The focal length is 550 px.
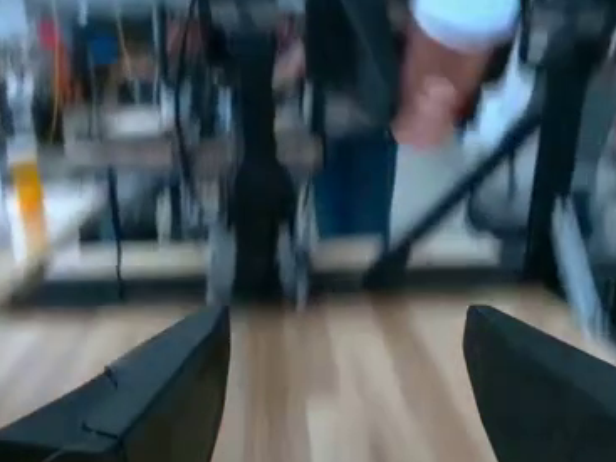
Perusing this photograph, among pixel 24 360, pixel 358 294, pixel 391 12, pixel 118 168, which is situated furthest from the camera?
pixel 118 168

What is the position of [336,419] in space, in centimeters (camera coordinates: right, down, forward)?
(2.4, 15.8, 45.6)

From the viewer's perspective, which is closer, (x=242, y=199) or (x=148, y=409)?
(x=148, y=409)

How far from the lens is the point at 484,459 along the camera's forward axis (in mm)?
409

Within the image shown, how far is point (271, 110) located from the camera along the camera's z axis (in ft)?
1.962

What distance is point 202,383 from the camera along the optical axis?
0.084 metres

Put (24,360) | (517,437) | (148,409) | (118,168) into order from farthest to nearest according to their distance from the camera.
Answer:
(118,168), (24,360), (517,437), (148,409)

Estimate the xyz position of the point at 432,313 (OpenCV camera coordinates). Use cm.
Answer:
(14.6, 9.7, 63.9)

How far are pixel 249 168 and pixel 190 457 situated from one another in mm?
549

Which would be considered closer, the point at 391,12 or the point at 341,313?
the point at 391,12

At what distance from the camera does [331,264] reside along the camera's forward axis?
69.4cm

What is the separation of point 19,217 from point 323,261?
13.71 inches

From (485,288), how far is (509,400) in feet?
2.077

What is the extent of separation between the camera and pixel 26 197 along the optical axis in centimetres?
53.3

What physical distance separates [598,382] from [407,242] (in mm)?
598

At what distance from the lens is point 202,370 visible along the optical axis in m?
0.083

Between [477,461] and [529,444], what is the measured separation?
36.6cm

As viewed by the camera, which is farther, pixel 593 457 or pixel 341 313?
pixel 341 313

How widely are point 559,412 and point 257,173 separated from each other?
0.558 meters

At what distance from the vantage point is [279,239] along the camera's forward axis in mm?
667

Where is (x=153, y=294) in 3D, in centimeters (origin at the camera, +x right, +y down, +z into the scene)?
(-18.8, 7.8, 66.3)

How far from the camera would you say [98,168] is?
5.258 feet

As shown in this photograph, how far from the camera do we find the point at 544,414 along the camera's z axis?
7.8 cm
